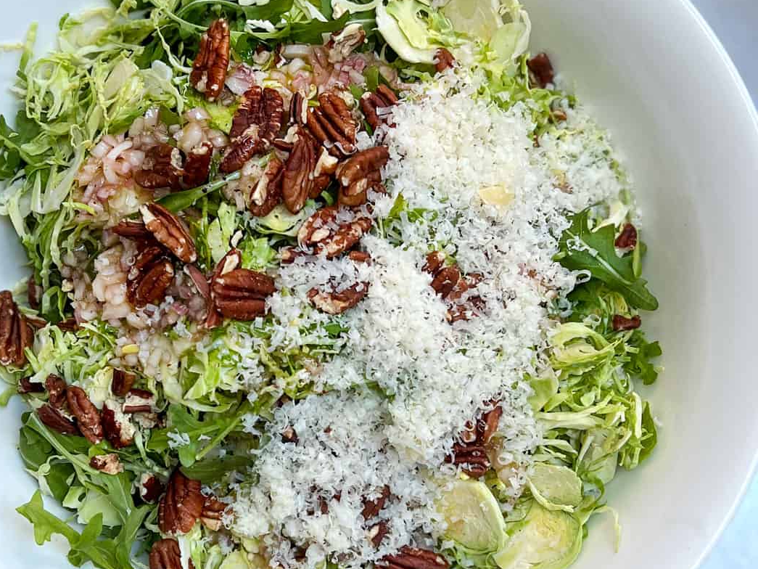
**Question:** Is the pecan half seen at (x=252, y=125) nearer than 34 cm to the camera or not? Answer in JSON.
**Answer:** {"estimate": false}

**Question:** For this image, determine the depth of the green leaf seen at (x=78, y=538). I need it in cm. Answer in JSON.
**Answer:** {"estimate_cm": 49.2}

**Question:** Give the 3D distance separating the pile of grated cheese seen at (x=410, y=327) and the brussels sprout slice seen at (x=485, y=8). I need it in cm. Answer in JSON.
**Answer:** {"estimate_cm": 13.9}

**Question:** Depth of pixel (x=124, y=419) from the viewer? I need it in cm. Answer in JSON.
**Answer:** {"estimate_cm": 49.1}

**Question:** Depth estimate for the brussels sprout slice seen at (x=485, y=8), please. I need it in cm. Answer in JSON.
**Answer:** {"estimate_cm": 51.1}

